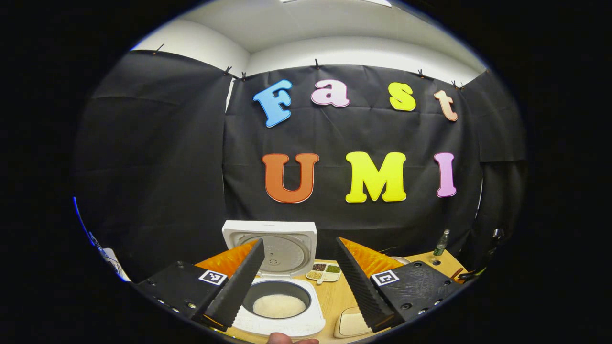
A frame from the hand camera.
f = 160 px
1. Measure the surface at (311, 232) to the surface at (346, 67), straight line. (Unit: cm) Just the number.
109
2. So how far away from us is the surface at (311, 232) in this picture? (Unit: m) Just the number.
0.32
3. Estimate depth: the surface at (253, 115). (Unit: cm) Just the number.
88
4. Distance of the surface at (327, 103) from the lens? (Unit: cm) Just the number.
80
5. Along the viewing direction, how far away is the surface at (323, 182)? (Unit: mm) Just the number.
791
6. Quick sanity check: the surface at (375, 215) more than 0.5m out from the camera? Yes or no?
yes
